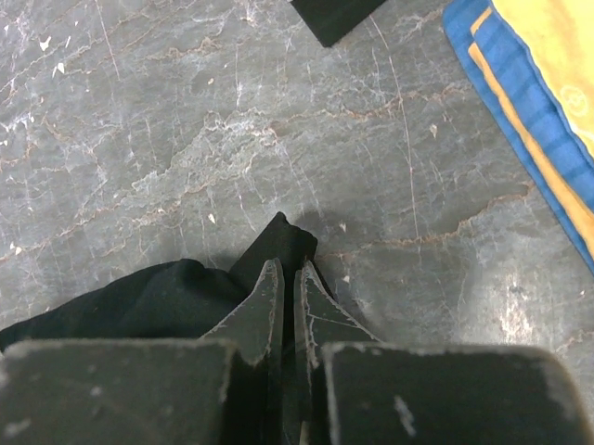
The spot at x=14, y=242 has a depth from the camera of 27.8 centimeters.
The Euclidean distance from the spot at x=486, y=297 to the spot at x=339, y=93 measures 11.1 centimeters.
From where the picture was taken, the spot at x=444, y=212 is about 17.0 centimeters away.
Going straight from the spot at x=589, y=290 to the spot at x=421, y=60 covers 11.4 centimeters.
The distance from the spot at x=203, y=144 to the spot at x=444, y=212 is 12.9 centimeters.
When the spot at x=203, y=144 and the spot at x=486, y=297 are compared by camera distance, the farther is the spot at x=203, y=144.
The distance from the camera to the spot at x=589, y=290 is 14.9 centimeters.
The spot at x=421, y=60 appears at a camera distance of 17.6 centimeters.
